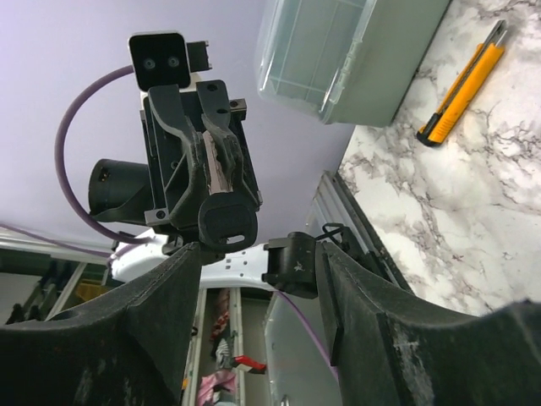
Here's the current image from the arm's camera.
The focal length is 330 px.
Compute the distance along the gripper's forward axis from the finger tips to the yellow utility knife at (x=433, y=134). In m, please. About 0.231 m
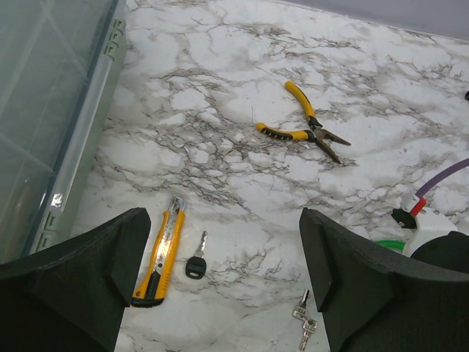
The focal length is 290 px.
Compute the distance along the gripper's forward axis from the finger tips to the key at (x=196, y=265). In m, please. About 0.073 m
